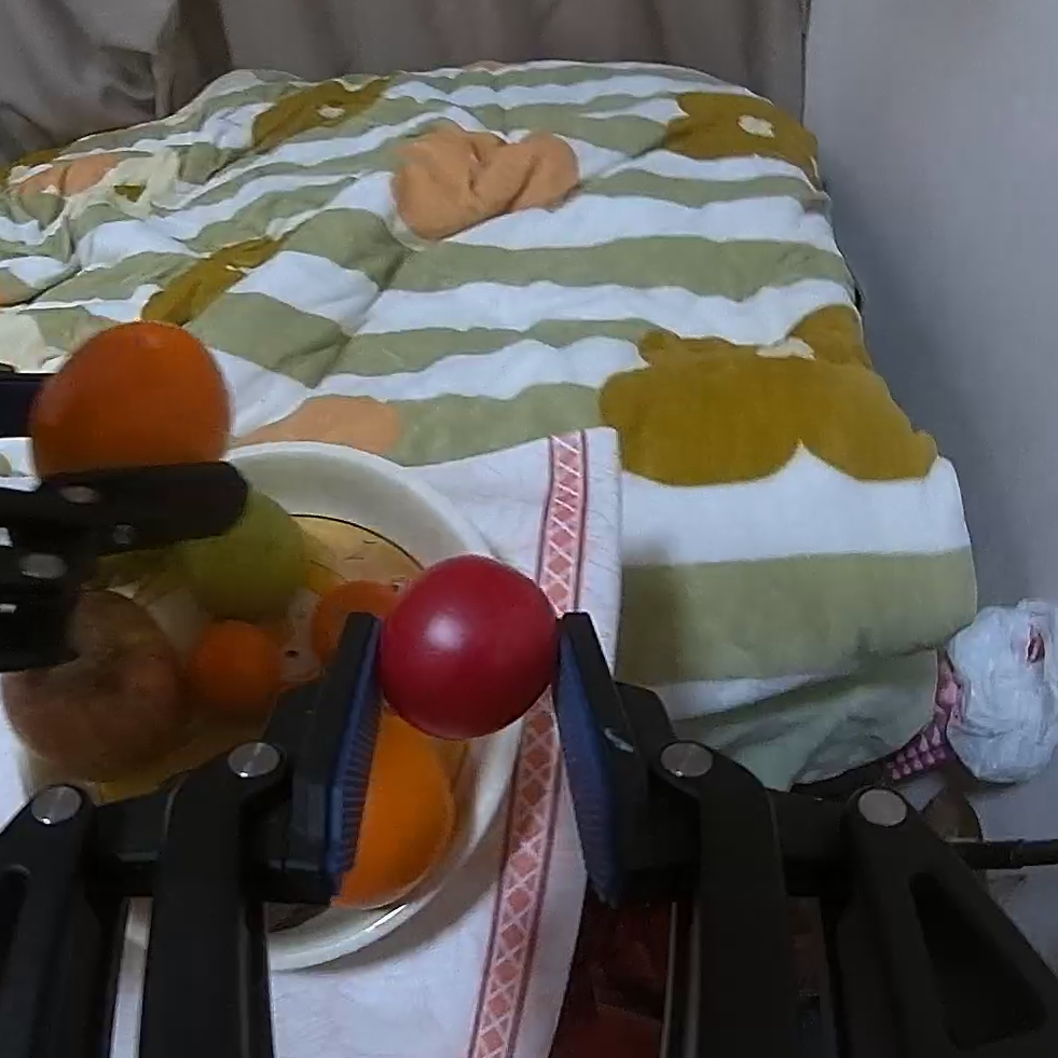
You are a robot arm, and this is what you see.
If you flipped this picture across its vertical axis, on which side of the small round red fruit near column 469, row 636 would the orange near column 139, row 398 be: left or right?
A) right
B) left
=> A
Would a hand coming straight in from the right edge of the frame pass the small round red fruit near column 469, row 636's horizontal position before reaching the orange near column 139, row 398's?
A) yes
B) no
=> A
